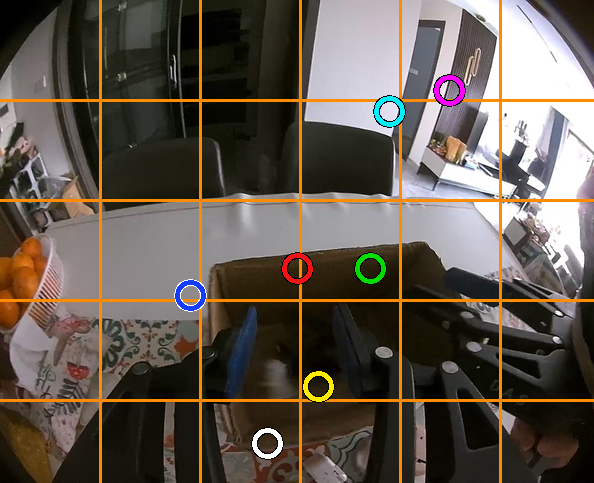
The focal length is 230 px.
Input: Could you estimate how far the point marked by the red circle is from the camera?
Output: The estimated depth of the point marked by the red circle from the camera is 215 mm.
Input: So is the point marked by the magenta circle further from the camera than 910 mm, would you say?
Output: Yep.
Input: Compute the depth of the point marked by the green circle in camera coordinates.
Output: In camera coordinates, the point marked by the green circle has a depth of 246 mm.
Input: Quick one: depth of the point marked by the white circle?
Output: Along the camera's viewing axis, the point marked by the white circle is 108 mm out.
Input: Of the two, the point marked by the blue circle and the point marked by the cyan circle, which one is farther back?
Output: Out of the point marked by the blue circle and the point marked by the cyan circle, the one further from the camera is the point marked by the cyan circle.
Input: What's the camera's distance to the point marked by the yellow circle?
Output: The distance between the camera and the point marked by the yellow circle comes out to 255 mm.
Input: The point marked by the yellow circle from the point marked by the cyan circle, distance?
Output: The vector from the point marked by the yellow circle to the point marked by the cyan circle has a length of 1519 mm.
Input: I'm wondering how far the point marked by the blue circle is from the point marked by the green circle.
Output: The actual distance between the point marked by the green circle and the point marked by the blue circle is close to 273 mm.
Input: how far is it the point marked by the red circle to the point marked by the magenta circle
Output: The straight-line distance between the point marked by the red circle and the point marked by the magenta circle is 2864 mm.
